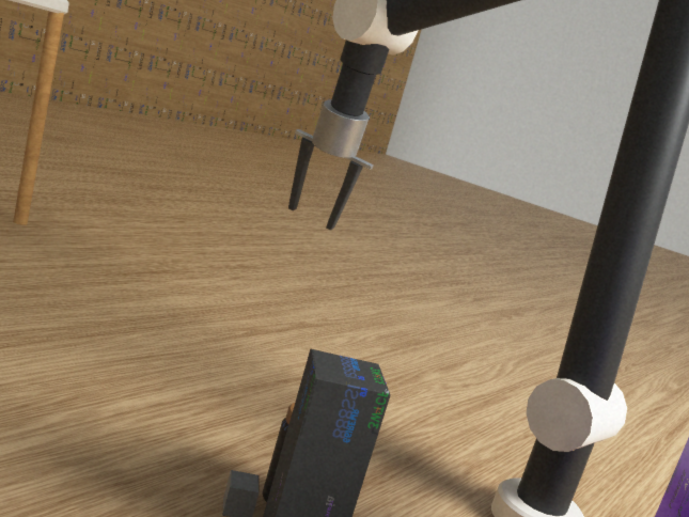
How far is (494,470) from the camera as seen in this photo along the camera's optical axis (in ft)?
3.484

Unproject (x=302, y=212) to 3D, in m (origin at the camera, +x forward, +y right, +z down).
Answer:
(2.608, -0.143, -0.159)

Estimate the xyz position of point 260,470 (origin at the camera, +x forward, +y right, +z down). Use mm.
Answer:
(887, -99, 249)

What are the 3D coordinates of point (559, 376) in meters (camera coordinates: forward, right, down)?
(0.899, 0.253, 0.139)

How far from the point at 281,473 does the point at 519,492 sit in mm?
341

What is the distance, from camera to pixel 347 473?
710mm

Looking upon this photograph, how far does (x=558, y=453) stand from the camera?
88.9cm

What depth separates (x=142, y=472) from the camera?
0.815m

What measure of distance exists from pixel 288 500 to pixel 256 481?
94 mm

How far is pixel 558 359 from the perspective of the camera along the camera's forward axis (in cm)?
170.3

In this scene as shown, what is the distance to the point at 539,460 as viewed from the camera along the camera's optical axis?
0.904m

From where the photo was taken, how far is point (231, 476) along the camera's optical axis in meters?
0.789

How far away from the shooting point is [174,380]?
3.466 ft

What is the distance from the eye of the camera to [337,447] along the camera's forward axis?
2.301 feet

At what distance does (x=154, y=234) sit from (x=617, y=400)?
1.194m
